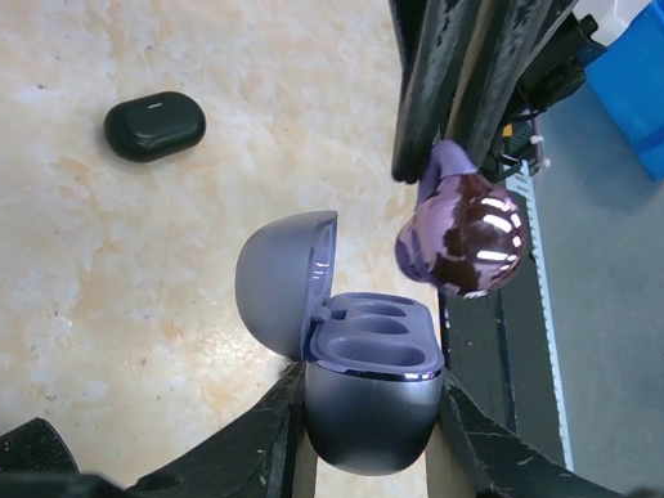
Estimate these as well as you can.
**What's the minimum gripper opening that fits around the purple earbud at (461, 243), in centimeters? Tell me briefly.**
The purple earbud at (461, 243) is roughly 1.9 cm across.

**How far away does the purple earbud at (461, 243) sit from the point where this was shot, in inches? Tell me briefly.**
The purple earbud at (461, 243) lies at roughly 3.3 in from the camera.

